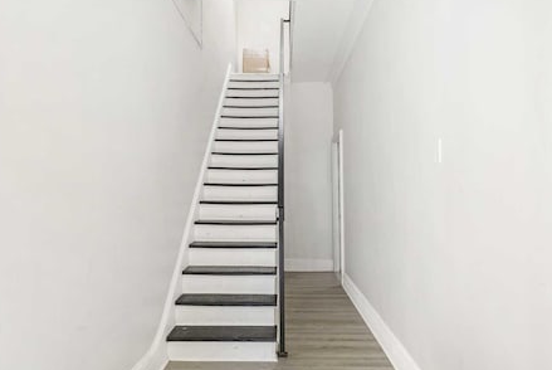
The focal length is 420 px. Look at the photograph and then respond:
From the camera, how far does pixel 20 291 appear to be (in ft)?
3.83

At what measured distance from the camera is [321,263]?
5845mm

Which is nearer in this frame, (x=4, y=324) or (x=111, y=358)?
(x=4, y=324)

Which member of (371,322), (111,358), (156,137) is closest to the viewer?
(111,358)

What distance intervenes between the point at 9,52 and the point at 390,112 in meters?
2.12

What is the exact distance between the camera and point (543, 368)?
1.06 metres

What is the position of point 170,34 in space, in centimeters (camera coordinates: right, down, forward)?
(-71, -101, 286)

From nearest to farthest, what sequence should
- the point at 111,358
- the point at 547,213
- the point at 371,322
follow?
the point at 547,213 < the point at 111,358 < the point at 371,322

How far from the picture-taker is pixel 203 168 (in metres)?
4.17

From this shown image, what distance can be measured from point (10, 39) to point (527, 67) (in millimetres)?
1412

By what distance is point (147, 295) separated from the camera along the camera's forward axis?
7.76 feet

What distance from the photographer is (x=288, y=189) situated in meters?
5.93

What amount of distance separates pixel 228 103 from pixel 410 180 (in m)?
3.77

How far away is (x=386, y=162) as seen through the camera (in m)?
2.78

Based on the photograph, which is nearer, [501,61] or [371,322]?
[501,61]

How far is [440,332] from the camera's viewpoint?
5.82 feet

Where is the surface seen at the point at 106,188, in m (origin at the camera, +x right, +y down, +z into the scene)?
(-0.72, 0.02, 1.78)

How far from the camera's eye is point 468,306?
1513 millimetres

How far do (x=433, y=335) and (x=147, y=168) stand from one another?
5.68 feet

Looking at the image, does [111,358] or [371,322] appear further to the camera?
[371,322]

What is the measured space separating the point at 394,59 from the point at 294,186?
3456 mm

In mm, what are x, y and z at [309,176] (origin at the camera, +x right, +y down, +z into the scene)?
(489, -110, 5962)

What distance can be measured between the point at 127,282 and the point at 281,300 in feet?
3.37
